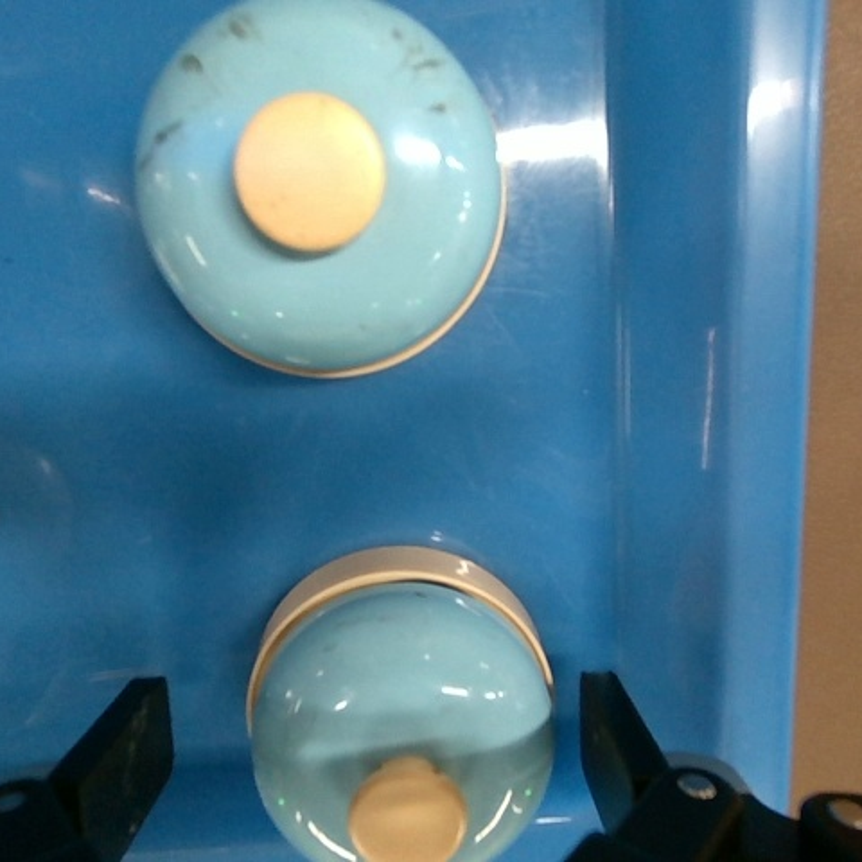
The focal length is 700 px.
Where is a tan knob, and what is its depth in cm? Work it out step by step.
Position in the image: (406, 812)
Edges: (351, 809), (466, 809)
Apparent span = 466 - 351 = 115 px
Physical span ~ 1.9 cm
Distance from the camera = focal length * physical span / apparent span = 700 * 1.9 / 115 = 11.6 cm
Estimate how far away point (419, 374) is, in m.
0.142
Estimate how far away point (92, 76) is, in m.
0.128
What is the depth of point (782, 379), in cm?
11.5
